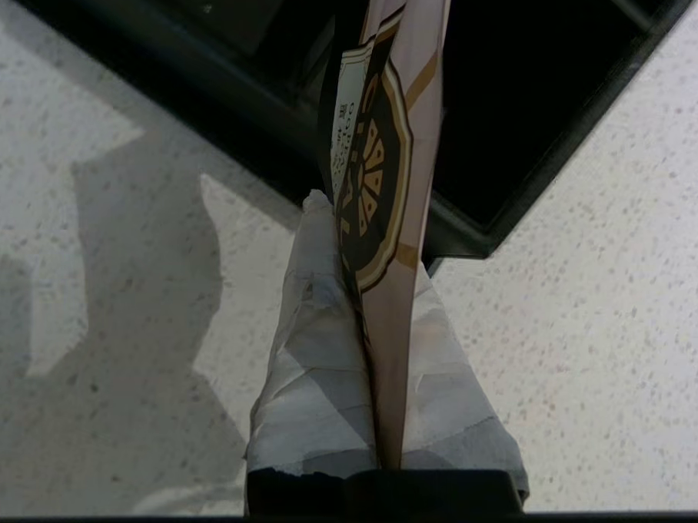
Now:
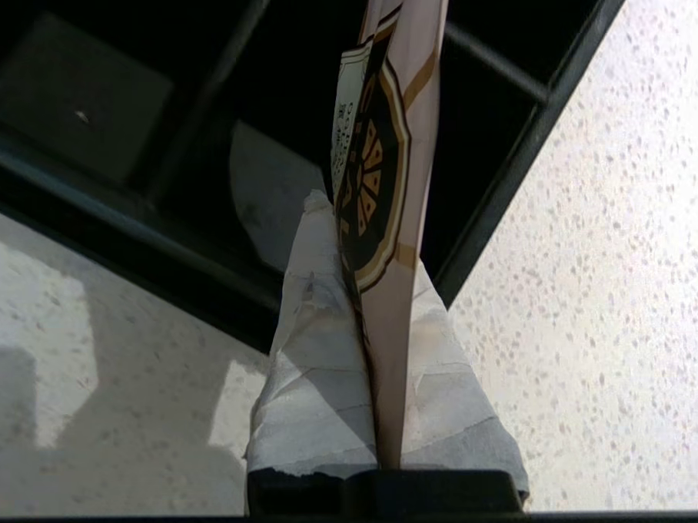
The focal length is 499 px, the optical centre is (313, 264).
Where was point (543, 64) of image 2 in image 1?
out of view
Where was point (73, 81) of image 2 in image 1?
out of view
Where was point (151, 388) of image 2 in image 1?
[243, 263]
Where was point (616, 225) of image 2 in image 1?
[672, 174]
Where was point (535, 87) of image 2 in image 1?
[640, 19]
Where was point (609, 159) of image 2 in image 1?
[678, 110]
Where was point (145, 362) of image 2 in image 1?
[240, 241]
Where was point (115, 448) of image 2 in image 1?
[209, 311]
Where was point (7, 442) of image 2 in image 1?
[120, 293]
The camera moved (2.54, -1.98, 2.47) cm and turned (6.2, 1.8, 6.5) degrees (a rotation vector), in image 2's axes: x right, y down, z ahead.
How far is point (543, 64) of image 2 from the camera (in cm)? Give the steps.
Match in image 1: out of view, so can't triangulate
Depth by eye: about 13.6 cm
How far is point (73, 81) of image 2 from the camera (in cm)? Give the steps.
Match in image 1: out of view, so can't triangulate
Depth by eye: about 18.4 cm
